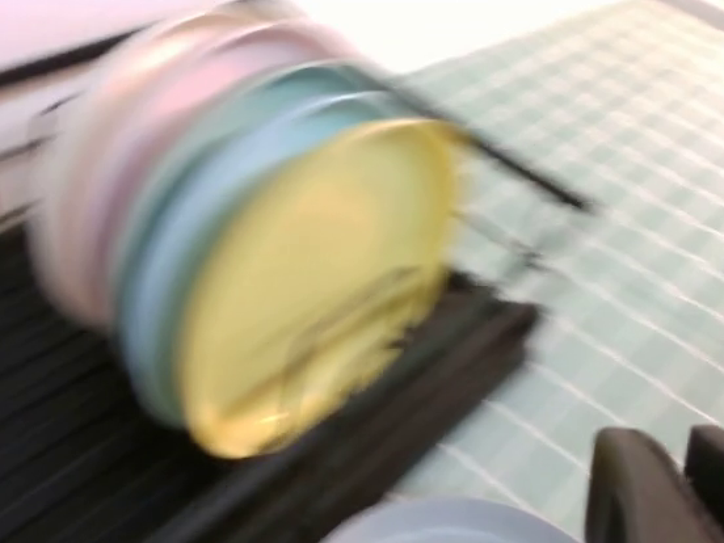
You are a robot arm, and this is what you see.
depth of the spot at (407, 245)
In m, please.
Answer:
0.431 m or so.
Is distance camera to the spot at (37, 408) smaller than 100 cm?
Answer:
Yes
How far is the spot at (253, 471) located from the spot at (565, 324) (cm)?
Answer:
29.2 cm
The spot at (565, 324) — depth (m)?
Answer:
Its depth is about 0.567 m.
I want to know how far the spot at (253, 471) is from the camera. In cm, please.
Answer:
Its depth is about 35.4 cm.
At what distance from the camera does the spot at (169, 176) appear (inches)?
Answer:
13.8 in or so.
